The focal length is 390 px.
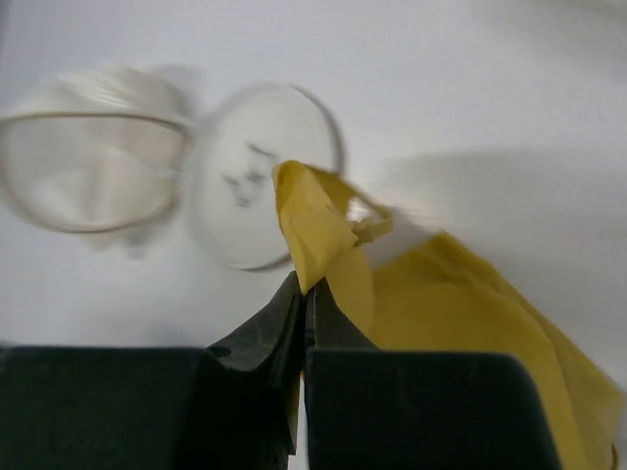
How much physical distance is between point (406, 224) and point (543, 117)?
10.8cm

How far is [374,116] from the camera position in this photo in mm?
289

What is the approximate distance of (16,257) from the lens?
1.697ft

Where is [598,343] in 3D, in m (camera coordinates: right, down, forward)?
(0.154, 0.061, 0.212)

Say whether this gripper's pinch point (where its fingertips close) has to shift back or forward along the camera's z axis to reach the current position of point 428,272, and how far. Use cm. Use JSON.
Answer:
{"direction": "forward", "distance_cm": 10.6}

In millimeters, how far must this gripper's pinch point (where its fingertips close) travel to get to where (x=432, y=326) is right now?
134

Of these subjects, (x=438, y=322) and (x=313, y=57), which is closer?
(x=438, y=322)

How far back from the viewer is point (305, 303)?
0.361 feet

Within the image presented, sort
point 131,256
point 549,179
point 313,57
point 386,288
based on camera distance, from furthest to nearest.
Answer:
point 131,256 → point 313,57 → point 386,288 → point 549,179

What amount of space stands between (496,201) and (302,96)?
17.5cm

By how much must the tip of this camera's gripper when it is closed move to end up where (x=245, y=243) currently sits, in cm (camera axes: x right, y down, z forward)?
(-6.0, -1.0, 18.4)

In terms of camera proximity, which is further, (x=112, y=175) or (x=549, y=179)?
(x=112, y=175)

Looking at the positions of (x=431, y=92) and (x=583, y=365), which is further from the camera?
(x=431, y=92)

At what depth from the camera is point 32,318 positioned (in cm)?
48.2

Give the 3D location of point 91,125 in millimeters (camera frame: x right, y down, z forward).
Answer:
(-224, -105, 372)

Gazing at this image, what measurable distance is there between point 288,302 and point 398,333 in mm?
170

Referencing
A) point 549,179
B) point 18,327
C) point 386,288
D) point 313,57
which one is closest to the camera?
point 549,179

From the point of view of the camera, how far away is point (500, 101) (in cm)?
24.8

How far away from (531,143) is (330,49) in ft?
0.567

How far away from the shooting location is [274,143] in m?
0.329

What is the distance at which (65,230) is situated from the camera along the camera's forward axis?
358mm

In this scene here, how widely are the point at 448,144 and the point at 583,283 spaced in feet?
0.387

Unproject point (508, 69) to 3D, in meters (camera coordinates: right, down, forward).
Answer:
(0.122, -0.107, 0.248)

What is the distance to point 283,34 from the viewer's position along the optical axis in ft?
1.107

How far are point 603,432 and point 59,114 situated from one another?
44.8 cm

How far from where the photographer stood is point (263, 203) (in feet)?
1.079

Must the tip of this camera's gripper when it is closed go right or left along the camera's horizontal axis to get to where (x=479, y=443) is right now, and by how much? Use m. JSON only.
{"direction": "right", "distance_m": 0.017}
